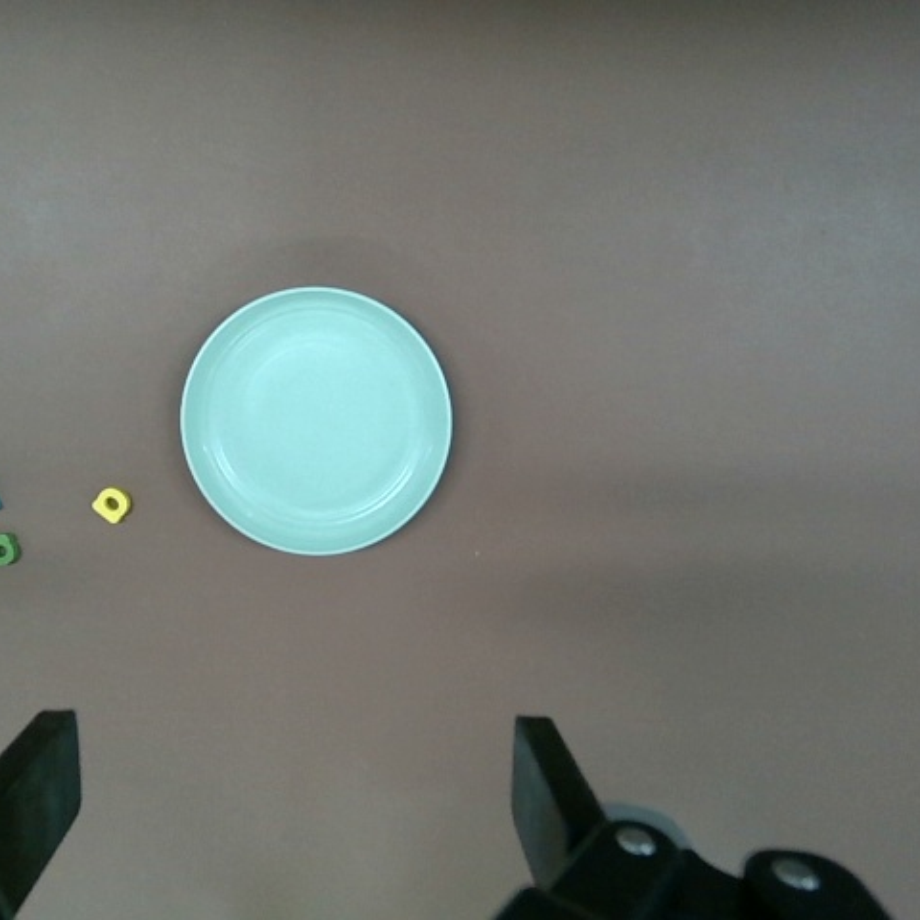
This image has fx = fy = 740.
What forward advance puts the fingertips level with the plate at [315, 403]?
(A) 9in (B) 16in
B
Up or down relative to the camera picture to get the arm pointing at the plate at [315, 403]?
(A) up (B) down
A
